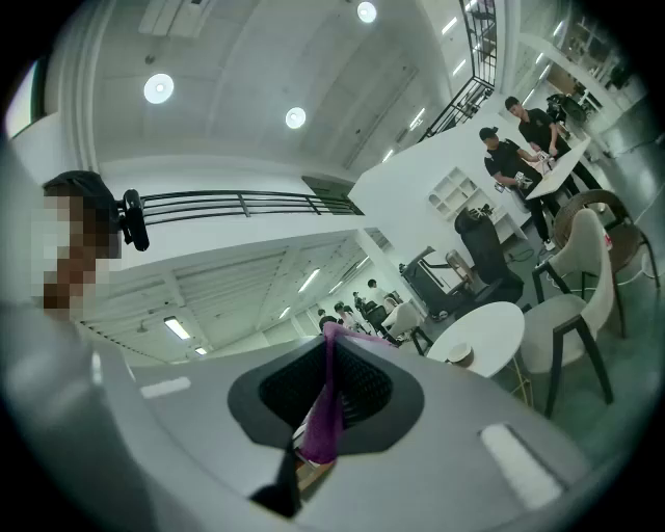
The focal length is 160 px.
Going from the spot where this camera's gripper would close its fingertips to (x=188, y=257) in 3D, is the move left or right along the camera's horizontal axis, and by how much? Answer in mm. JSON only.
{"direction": "left", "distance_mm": 1469}

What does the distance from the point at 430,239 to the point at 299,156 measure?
4.554 m

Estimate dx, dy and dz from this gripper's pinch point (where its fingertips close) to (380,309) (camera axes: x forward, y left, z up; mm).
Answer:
(3412, -1167, -1102)

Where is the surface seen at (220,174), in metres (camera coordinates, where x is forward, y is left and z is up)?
(2.758, 2.408, 1.875)

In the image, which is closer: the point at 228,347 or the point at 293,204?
the point at 293,204

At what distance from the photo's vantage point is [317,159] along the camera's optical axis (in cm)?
500.2

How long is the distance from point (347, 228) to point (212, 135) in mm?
4033

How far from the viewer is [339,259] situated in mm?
4840

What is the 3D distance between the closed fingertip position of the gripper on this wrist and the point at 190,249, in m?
1.884

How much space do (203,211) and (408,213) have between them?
4.006m

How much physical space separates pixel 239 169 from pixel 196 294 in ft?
9.757

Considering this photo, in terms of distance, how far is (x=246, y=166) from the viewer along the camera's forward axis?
129.47 inches

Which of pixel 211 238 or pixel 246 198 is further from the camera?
pixel 246 198

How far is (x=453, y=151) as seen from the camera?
8.027 feet

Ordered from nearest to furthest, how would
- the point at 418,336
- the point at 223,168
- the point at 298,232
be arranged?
the point at 418,336
the point at 298,232
the point at 223,168

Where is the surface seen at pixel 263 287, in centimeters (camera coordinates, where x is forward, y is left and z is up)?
(326.6, 149.2, -59.8)

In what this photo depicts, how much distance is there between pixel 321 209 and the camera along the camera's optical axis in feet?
11.820

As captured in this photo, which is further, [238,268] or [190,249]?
[238,268]

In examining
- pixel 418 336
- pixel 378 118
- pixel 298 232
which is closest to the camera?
pixel 418 336

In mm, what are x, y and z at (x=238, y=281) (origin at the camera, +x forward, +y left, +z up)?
(2566, 1663, -376)

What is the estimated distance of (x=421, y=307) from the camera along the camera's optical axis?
2.740 metres

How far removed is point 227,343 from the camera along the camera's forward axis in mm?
4304

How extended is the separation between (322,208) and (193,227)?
2.725 metres

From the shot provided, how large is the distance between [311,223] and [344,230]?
2.484 ft

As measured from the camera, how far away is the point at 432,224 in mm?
3093

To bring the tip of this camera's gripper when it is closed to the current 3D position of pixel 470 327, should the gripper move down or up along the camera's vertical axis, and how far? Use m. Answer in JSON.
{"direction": "down", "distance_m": 0.279}

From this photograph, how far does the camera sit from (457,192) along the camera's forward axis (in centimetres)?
259.7
